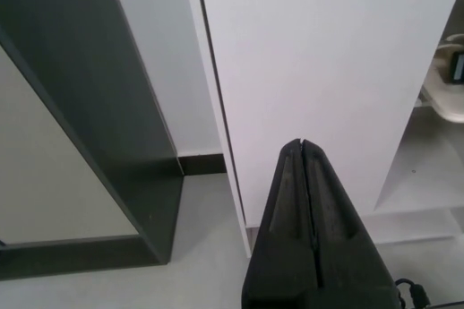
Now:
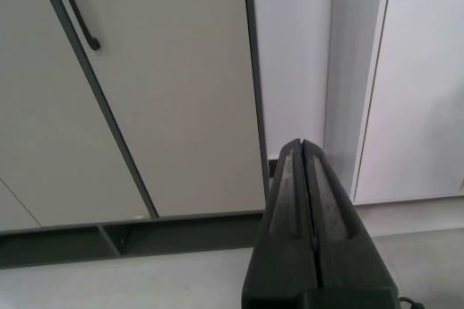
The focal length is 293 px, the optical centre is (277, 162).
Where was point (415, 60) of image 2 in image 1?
[272, 67]
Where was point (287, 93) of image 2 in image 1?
[182, 82]
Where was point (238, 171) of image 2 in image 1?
[81, 199]
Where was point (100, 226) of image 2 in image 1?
out of view
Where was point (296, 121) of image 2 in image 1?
[201, 114]
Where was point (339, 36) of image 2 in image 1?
hidden
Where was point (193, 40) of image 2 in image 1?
out of view
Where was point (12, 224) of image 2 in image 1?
out of view
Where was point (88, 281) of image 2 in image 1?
out of view
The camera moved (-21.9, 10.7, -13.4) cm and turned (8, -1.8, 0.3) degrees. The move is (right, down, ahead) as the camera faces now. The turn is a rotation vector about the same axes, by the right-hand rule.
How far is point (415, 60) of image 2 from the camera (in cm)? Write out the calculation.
Same point in image 1: (272, 67)
Lens distortion: small
With the camera's turn undone = (272, 67) rotated by (-8, 1.8, -0.3) degrees = (281, 111)
Shift in x = 281 - 415 = -134 px
Pixels from centre = 281 - 277 = 4 px
Depth = (focal length * move right - pixels from centre * move ahead) / shift = (293 * (-21.9) - 4 * (-13.4)) / (-134) = (-6416.7 - (-53.6)) / (-134) = -6363.1 / (-134) = 47.5 cm
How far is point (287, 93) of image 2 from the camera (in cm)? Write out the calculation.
Same point in image 1: (182, 82)
Lens distortion: small
With the camera's turn undone = (182, 82) rotated by (-8, 1.8, -0.3) degrees = (194, 126)
Shift in x = 194 - 287 = -93 px
Pixels from centre = 194 - 277 = -83 px
Depth = (focal length * move right - pixels from centre * move ahead) / shift = (293 * (-21.9) - (-83) * (-13.4)) / (-93) = (-6416.7 - 1112.2) / (-93) = -7528.9 / (-93) = 81.0 cm
